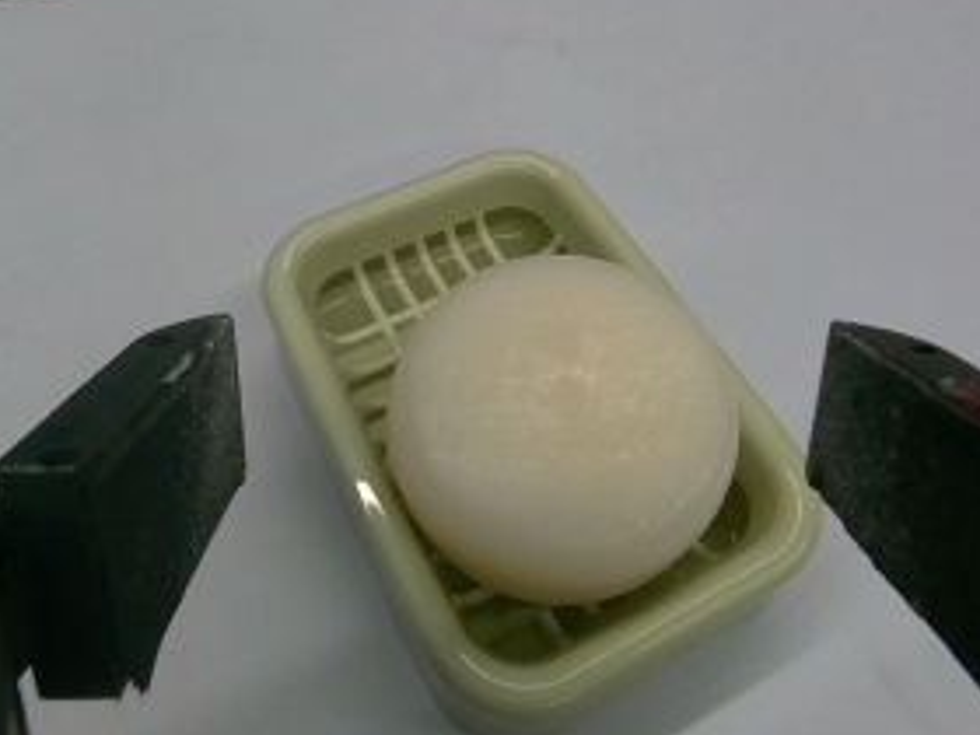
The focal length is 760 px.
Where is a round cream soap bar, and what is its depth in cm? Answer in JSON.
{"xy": [561, 425], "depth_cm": 13.4}
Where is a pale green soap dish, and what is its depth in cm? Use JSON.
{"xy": [519, 659], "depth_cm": 14.5}
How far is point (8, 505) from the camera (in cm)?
6.3
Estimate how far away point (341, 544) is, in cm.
17.5
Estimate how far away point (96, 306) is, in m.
0.210
